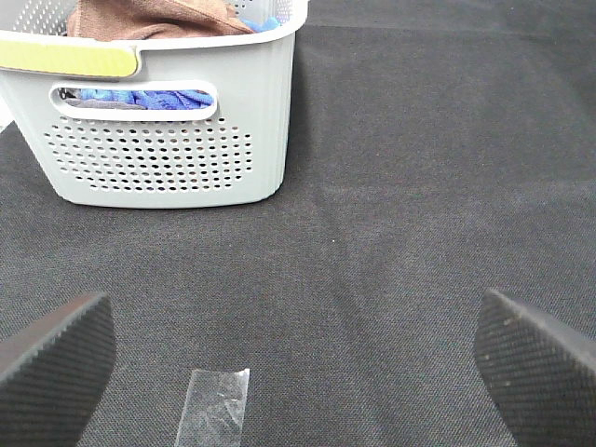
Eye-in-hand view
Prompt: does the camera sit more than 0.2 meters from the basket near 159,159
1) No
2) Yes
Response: 2)

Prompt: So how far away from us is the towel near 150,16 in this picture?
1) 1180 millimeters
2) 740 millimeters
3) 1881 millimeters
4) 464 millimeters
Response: 4)

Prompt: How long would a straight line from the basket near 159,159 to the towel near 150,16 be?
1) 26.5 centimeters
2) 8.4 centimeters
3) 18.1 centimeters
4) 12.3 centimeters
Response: 3)

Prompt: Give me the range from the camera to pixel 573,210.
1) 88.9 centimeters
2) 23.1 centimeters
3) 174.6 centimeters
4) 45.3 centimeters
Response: 4)

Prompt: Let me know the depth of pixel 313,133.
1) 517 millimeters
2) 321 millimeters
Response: 1)

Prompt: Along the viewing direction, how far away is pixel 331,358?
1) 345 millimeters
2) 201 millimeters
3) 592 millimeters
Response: 1)

